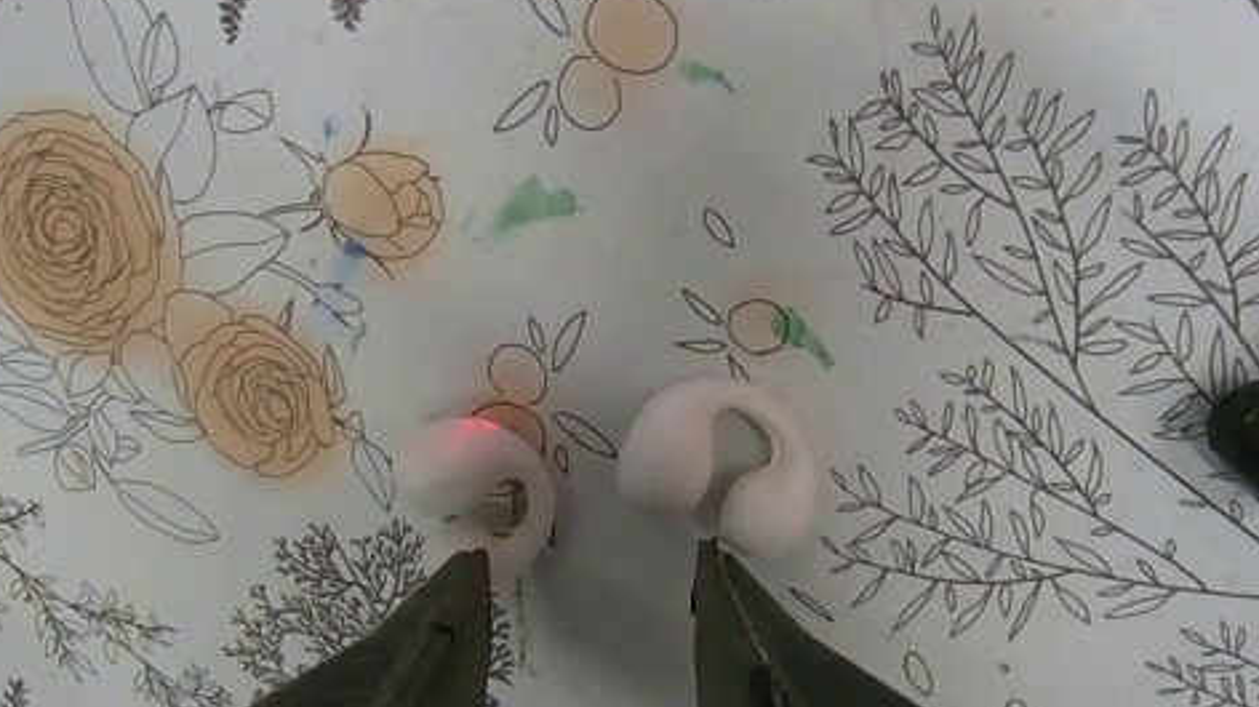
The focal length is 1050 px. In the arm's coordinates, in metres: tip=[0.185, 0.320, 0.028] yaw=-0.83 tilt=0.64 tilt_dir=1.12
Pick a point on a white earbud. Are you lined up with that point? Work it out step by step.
White earbud: pixel (460, 457)
Spot straight below the gripper: (615, 542)
Error right in the image ~ -0.021 m
Error up in the image ~ 0.015 m
Image right, in the arm's axes = (cos(yaw), sin(yaw)) = (cos(-0.83), sin(-0.83)) = (0.675, -0.738)
Image up, in the arm's axes = (-sin(yaw), cos(yaw)) = (0.738, 0.675)
Move = error right * image right + error up * image up = -0.021 * (0.675, -0.738) + 0.015 * (0.738, 0.675) = (-0.003, 0.026) m
New position = tip + move = (0.185, 0.320) + (-0.003, 0.026) = (0.182, 0.346) m
Length of the move = sqrt((-0.003)**2 + 0.026**2) = 0.026 m
Lined up (within 0.02 m)? 0.026 >= 0.02, so no
